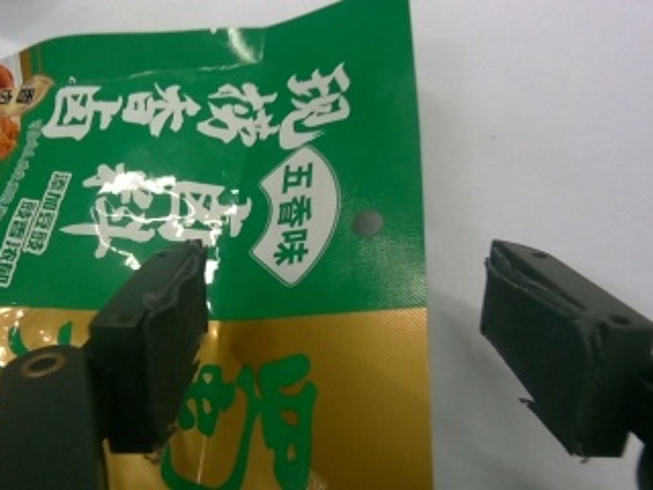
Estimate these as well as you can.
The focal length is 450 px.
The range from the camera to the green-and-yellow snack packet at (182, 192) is 12.9 cm.
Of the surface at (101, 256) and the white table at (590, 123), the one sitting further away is the white table at (590, 123).
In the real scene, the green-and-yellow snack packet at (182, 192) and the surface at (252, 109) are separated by 3.6 cm, point to point.
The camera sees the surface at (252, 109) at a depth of 14.2 cm.
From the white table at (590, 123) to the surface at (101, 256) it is 15.5 cm.
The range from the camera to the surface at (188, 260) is 8.5 cm.
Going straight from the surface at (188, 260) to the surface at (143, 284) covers 1.2 cm.
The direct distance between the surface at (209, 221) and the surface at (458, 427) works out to 8.5 cm.
